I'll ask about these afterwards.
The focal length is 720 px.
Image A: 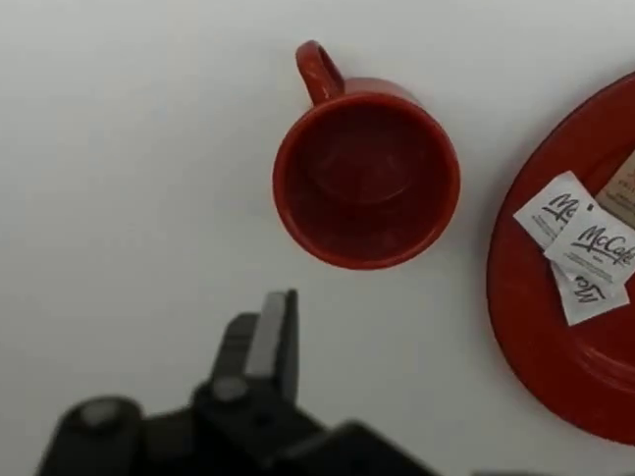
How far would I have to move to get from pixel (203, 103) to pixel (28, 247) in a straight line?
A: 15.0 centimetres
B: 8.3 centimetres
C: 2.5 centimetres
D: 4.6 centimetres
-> A
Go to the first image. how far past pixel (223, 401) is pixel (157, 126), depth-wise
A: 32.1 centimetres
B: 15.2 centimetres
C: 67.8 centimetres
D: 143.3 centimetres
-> A
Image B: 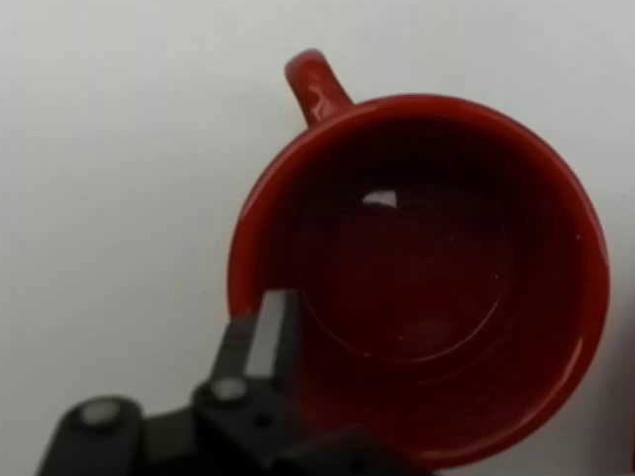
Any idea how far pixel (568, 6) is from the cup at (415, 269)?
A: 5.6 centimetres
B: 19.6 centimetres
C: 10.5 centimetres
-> C
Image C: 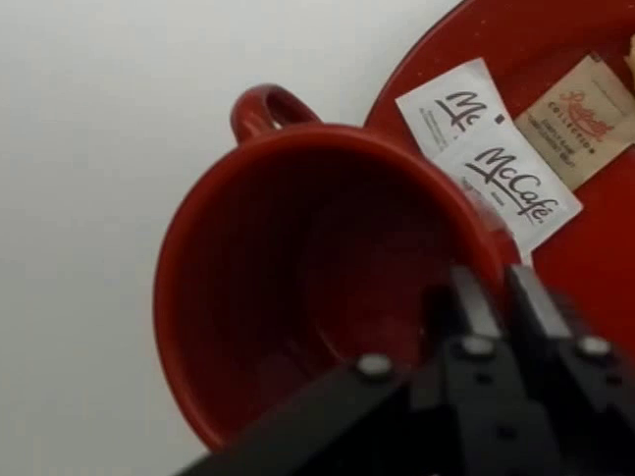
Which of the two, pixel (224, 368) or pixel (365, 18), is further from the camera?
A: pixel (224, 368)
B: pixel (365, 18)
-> B
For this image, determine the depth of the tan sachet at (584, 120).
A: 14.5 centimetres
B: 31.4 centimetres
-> B
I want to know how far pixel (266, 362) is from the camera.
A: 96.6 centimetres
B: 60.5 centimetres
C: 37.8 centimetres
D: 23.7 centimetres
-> D
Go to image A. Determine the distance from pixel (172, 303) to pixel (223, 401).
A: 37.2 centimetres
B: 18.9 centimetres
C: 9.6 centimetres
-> A
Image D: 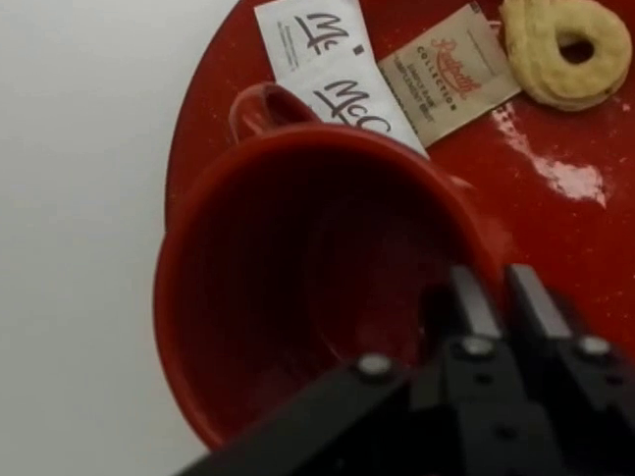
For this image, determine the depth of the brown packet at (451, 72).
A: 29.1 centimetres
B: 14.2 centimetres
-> A
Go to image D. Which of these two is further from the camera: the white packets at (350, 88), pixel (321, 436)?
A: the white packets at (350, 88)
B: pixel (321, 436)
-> A
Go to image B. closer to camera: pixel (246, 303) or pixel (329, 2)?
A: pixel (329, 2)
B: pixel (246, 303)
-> B
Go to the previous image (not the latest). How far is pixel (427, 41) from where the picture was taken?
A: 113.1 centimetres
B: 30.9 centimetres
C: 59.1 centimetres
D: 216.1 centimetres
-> B
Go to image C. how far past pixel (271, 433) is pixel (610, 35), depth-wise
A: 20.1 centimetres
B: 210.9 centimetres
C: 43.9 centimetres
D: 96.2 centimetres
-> A
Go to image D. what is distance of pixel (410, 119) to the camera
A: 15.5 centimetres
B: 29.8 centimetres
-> B
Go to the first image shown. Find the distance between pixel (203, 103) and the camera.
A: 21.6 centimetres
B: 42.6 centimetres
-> B
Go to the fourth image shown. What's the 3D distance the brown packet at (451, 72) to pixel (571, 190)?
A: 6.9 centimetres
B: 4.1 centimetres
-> A
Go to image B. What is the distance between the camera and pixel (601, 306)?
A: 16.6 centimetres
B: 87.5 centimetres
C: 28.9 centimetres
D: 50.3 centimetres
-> A
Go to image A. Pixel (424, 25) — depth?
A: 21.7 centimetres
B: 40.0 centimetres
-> B
